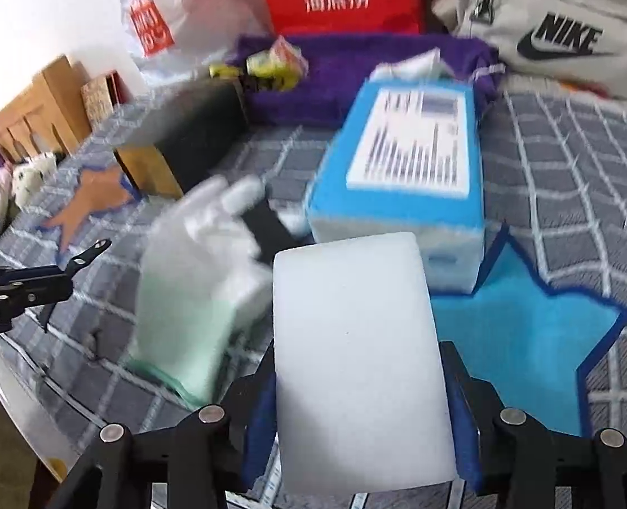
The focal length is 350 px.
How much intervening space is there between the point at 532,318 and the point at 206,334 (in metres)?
0.177

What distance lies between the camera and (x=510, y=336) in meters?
0.157

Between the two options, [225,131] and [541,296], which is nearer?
[541,296]

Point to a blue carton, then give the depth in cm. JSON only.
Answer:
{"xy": [406, 163], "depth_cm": 17.8}

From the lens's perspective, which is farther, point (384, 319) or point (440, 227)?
point (440, 227)

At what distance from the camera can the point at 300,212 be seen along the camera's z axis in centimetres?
25.2

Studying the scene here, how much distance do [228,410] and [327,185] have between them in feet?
0.423

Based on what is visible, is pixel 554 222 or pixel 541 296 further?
pixel 554 222

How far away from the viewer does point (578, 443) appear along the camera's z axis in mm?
55

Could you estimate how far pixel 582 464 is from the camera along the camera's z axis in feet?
0.162

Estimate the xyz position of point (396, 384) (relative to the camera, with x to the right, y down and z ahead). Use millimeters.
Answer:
(23, 37, 91)

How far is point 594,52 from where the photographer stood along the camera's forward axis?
0.896 feet

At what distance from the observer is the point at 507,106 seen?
0.978ft

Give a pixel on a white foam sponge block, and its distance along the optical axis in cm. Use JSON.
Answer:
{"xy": [356, 356], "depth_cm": 9.8}

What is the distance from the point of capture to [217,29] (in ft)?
1.413

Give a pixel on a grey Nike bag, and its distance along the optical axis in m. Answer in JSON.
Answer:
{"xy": [558, 23], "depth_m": 0.275}

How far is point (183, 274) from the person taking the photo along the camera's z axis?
19.7 cm

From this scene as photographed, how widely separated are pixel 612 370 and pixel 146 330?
10.36 inches

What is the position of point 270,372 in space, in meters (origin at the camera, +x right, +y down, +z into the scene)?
(-0.013, 0.034, 0.098)

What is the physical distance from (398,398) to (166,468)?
0.210 ft
